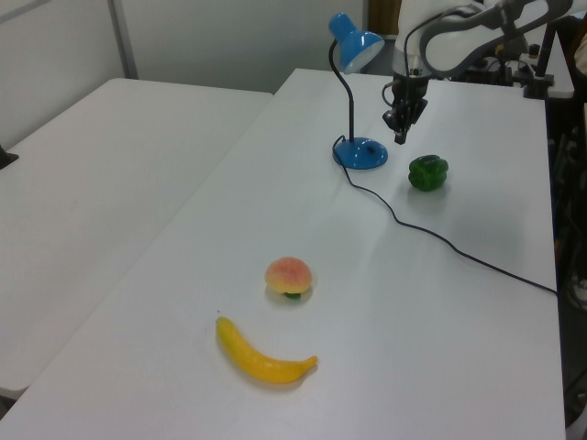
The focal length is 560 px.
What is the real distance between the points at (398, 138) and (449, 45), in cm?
32.2
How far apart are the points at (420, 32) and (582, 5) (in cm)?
28.3
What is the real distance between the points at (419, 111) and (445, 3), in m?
0.27
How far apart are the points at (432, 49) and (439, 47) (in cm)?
1.5
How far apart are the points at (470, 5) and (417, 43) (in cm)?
11.5
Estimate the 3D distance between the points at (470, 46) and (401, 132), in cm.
31.8
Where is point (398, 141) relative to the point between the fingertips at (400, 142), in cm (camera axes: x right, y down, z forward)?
-0.7, 0.0, -1.7
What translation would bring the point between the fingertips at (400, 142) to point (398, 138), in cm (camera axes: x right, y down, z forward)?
-0.8, -0.5, -2.1
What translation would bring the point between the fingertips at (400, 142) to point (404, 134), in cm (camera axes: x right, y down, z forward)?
0.3, -1.5, -2.8
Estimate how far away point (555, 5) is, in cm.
88.1
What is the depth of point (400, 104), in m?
1.19
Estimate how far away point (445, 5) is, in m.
1.04
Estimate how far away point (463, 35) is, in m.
0.96
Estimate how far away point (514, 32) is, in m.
0.92
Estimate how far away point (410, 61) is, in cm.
111.3
